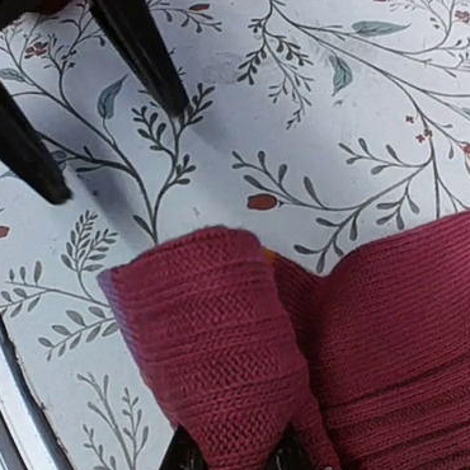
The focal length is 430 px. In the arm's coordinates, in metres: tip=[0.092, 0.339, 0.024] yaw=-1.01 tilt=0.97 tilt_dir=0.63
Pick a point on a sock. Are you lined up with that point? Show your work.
Sock: pixel (461, 348)
Where the gripper would land if it went straight down: (244, 440)
Gap right in the image ~ 0.062 m
Gap up in the image ~ 0.019 m
Image right, in the arm's axes = (cos(yaw), sin(yaw)) = (cos(-1.01), sin(-1.01)) = (0.532, -0.847)
Image up, in the arm's axes = (-sin(yaw), cos(yaw)) = (0.847, 0.532)
Move = gap right * image right + gap up * image up = 0.062 * (0.532, -0.847) + 0.019 * (0.847, 0.532) = (0.049, -0.042) m
Goal = tip + move = (0.092, 0.339) + (0.049, -0.042) = (0.141, 0.297) m
Length of the move = sqrt(0.049**2 + (-0.042)**2) = 0.065 m
Lined up (within 0.02 m)? 0.065 >= 0.02, so no
